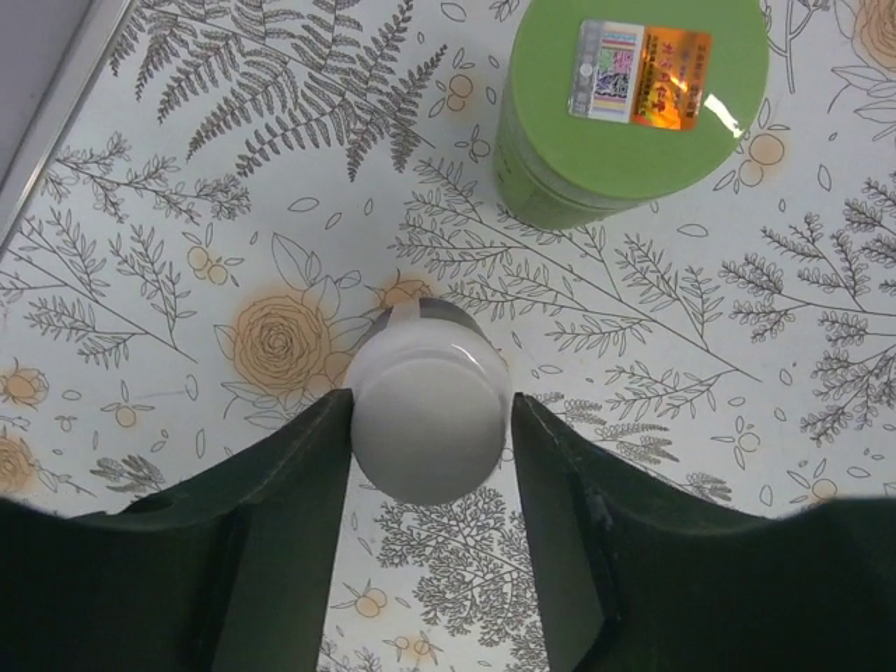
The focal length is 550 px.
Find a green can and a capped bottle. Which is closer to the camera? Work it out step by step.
Green can: at (630, 105), depth ≈ 10.4 cm
Capped bottle: at (427, 417), depth ≈ 13.6 cm
Comparison: 10.4 < 13.6
Answer: green can
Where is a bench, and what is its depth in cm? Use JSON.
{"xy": [170, 210], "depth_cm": 22.3}
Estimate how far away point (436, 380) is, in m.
0.13
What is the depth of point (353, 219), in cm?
21.8
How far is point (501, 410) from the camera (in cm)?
13.8
